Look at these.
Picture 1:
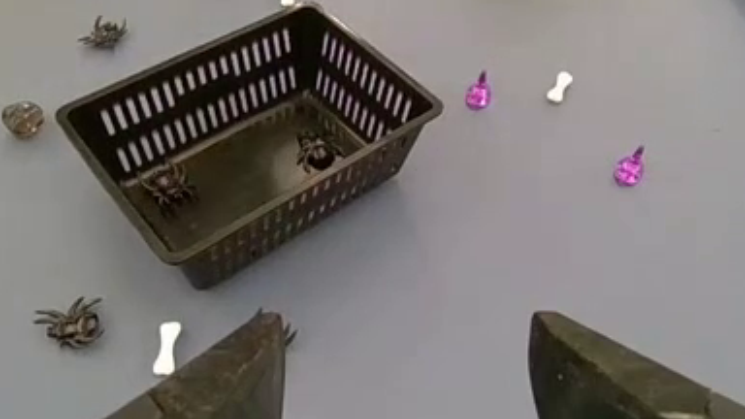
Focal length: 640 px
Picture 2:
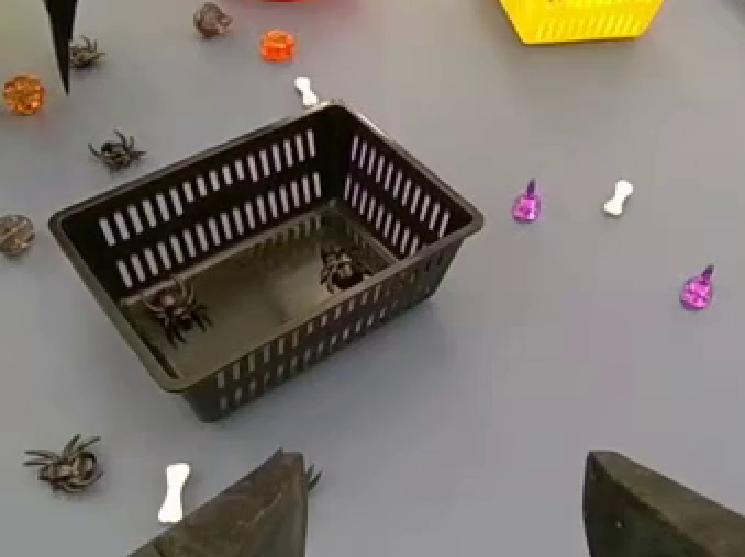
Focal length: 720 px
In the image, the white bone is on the left.
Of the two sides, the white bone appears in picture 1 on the left.
